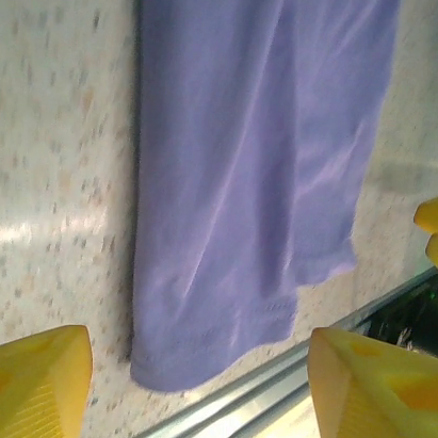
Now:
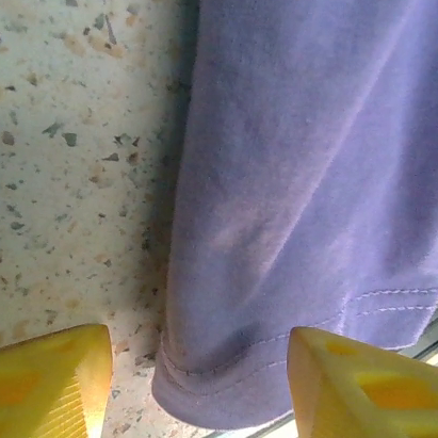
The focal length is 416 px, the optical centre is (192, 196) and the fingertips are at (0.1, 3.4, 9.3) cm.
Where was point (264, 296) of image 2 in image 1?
[185, 309]
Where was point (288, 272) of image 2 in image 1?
[198, 297]
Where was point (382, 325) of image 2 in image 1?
[265, 330]
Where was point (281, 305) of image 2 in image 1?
[196, 315]
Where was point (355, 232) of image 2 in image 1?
[237, 272]
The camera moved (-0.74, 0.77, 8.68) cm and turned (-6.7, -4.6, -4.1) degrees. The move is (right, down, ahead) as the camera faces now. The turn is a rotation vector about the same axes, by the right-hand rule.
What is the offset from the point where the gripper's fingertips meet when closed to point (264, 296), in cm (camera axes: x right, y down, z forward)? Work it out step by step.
Match in image 1: (185, 309)
Lens distortion: small
Corrected for the turn = (185, 309) rotated by (6.7, 4.6, 4.1) degrees = (212, 259)
Disparity in x = 212 - 264 = -52 px
Pixels from centre = 212 - 192 = 20 px
Depth = (focal length · move right - pixels from centre · move ahead) / disparity = (416 · (-0.74) - 20 · 8.68) / (-52) = (-307.84 - 173.6) / (-52) = -481.44 / (-52) = 9.3 cm
Right of the camera = (x - centre x) · depth / focal length = (264 - 192) · 9.3 / 416 = 1.6 cm
Down from the camera = (y - centre y) · depth / focal length = (296 - 196) · 9.3 / 416 = 2.2 cm
From the fingertips = (right, down, depth) - fingertips = (1.6, 2.2, 9.3) - (0.1, 3.4, 9.3) = (1.5, -1.2, 0.0) cm
Between the fingers? maybe
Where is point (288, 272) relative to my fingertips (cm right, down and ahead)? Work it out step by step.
Match in image 1: (198, 297)
Lens distortion: small
Corrected for the turn = (198, 297) rotated by (6.7, 4.6, 4.1) degrees = (226, 248)
Disparity in x = 226 - 288 = -62 px
Pixels from centre = 226 - 192 = 34 px
Depth = (focal length · move right - pixels from centre · move ahead) / disparity = (416 · (-0.74) - 34 · 8.68) / (-62) = (-307.84 - 295.12) / (-62) = -602.96 / (-62) = 9.7 cm
Right of the camera = (x - centre x) · depth / focal length = (288 - 192) · 9.7 / 416 = 2.2 cm
Down from the camera = (y - centre y) · depth / focal length = (272 - 196) · 9.7 / 416 = 1.8 cm
From the fingertips = (right, down, depth) - fingertips = (2.2, 1.8, 9.7) - (0.1, 3.4, 9.3) = (2.1, -1.6, 0.4) cm
Between the fingers? maybe
